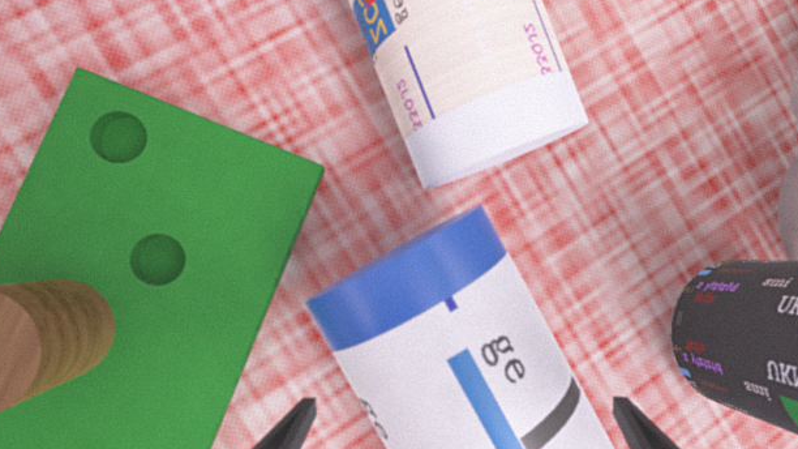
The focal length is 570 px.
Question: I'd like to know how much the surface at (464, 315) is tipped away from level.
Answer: 10°

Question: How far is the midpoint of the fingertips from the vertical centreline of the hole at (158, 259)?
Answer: 90 mm

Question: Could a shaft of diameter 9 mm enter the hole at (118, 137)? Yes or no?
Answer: yes

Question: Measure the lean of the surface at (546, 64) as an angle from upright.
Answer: 61°

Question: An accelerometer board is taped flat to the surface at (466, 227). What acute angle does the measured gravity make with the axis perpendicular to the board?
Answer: 38°

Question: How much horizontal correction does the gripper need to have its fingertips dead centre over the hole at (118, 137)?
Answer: 118 mm

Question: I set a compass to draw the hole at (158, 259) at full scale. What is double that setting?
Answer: 15 mm

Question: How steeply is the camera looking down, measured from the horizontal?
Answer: 84°

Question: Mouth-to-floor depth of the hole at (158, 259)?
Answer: 8 mm

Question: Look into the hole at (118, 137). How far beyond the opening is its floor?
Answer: 8 mm

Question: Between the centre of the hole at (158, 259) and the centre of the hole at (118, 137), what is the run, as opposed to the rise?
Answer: 38 mm

